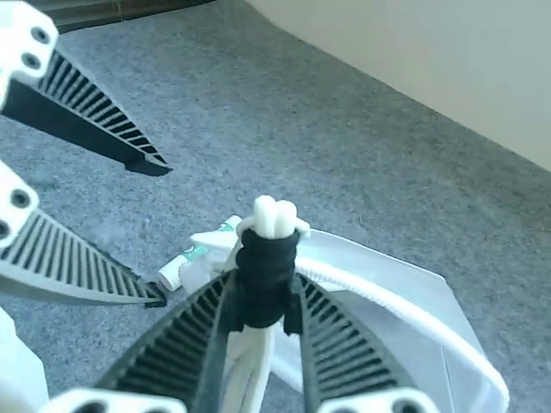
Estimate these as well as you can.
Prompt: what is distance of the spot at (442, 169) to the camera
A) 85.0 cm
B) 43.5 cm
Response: B

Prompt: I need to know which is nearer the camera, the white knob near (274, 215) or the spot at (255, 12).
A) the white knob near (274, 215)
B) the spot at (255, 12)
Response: A

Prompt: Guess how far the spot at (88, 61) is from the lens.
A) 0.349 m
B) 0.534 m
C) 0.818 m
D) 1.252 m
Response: B

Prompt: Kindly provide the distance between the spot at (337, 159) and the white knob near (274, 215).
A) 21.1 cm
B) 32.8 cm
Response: B

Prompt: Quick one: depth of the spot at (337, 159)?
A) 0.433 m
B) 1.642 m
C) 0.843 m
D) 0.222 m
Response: A

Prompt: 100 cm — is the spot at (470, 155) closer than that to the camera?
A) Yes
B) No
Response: A

